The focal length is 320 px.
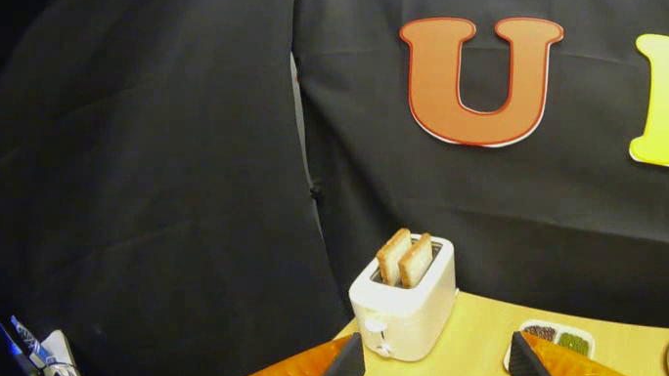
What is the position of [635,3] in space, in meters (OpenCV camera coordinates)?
(0.451, -0.402, 0.253)

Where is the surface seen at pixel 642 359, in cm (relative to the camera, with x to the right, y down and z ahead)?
(48.0, 34.0, 24.9)

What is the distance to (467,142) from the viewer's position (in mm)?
529

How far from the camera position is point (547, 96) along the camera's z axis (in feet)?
1.37

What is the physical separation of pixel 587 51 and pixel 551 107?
0.462ft

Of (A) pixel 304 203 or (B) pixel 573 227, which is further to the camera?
(A) pixel 304 203

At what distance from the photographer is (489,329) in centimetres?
46.2

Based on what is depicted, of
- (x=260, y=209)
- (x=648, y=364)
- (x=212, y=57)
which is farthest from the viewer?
(x=260, y=209)

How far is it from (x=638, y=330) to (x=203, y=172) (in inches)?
36.55

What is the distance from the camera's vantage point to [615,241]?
39.1 cm

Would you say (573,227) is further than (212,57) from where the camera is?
No

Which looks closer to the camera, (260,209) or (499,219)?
(499,219)

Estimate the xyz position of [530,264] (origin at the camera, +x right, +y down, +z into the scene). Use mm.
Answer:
(381, 175, 512)

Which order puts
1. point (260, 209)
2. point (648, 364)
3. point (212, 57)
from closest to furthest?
point (648, 364), point (212, 57), point (260, 209)

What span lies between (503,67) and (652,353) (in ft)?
2.18

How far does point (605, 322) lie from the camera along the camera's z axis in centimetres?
36.7

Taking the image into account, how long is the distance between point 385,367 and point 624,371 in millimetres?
411

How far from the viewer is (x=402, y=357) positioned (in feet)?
1.38

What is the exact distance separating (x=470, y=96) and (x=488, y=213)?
25.8cm

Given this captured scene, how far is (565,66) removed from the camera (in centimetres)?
38.1

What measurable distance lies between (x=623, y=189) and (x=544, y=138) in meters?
0.18

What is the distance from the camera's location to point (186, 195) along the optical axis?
1.930 feet

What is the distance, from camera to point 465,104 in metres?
0.51
